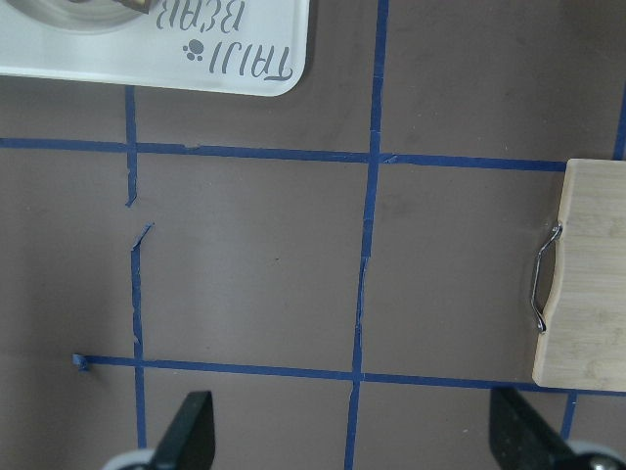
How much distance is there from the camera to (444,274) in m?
0.47

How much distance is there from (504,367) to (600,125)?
26.3 cm

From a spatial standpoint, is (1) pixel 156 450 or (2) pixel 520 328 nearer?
(1) pixel 156 450

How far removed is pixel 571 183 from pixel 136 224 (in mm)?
434

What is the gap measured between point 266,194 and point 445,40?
22.4 cm

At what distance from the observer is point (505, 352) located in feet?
1.60

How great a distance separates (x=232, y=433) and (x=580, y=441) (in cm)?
39.1

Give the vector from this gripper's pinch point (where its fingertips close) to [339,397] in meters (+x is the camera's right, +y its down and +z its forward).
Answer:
(0.016, 0.123, 0.346)

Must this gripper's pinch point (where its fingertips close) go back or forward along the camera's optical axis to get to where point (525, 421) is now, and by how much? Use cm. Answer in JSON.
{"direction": "back", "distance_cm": 3.9}

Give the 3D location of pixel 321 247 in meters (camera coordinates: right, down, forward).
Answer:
(0.006, 0.013, 0.471)

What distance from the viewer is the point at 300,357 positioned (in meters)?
0.50

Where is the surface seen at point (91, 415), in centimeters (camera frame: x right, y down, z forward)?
(-25.9, 20.9, 52.6)

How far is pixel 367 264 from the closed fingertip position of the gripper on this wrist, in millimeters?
317

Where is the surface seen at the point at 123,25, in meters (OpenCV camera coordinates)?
(-0.182, -0.199, 0.432)

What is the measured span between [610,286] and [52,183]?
0.57 metres

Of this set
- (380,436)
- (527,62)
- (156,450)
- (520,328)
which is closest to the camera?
(156,450)

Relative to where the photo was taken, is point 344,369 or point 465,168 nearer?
point 465,168

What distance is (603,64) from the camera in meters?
0.42

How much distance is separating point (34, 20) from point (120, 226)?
213 millimetres

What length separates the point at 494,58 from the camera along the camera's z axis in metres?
0.43

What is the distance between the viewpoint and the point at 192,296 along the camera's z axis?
488 mm

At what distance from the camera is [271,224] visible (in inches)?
18.44

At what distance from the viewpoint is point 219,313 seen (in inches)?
19.33

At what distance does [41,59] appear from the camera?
1.448ft

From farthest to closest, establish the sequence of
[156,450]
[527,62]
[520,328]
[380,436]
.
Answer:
[380,436] > [520,328] > [527,62] > [156,450]

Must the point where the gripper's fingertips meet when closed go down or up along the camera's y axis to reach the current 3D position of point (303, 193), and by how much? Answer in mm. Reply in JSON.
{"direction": "up", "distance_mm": 100}

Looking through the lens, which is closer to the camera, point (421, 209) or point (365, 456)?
point (421, 209)
